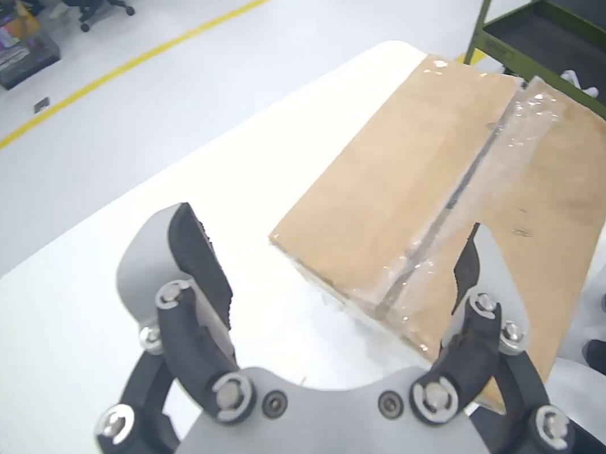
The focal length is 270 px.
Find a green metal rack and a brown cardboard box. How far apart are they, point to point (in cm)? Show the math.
Green metal rack: pixel (604, 58), depth ≈ 79.8 cm
Brown cardboard box: pixel (377, 215), depth ≈ 25.1 cm
Offset in the image plane ≈ 96.0 cm
Depth offset = 79.8 - 25.1 = 54.7 cm
Distance = √(offset in the image plane² + depth offset²) = √(96.0² + 54.7²) = 110.5 cm
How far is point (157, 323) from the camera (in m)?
0.080
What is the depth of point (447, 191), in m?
0.254
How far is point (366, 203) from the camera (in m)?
0.258
